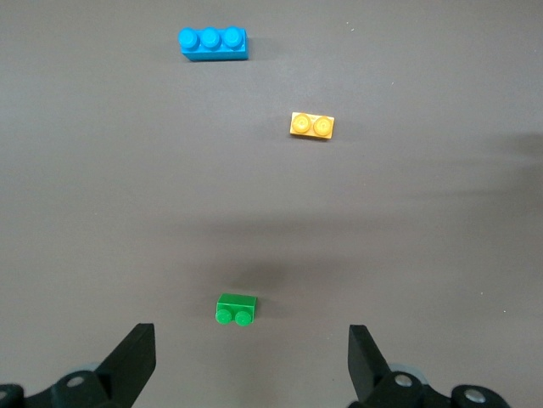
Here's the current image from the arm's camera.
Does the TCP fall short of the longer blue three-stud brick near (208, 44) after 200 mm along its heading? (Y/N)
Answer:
Y
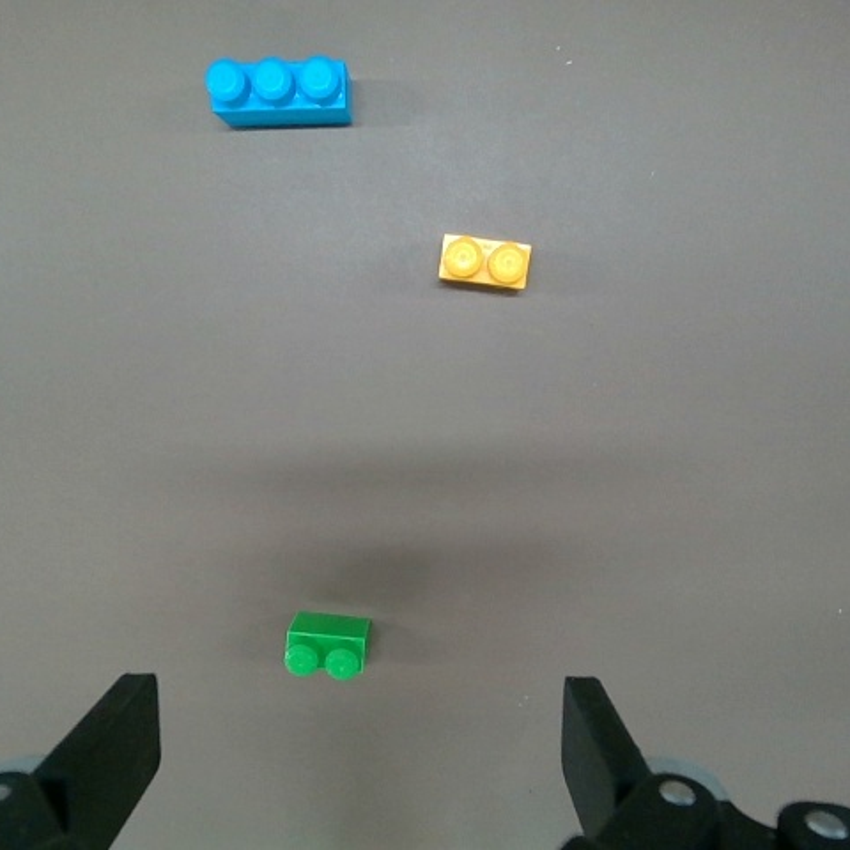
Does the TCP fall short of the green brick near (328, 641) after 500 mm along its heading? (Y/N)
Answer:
N
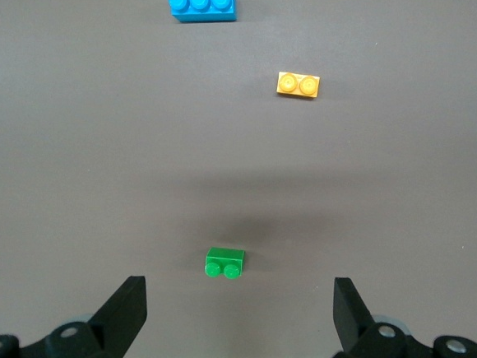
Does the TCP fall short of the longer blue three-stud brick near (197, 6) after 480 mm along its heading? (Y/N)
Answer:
N
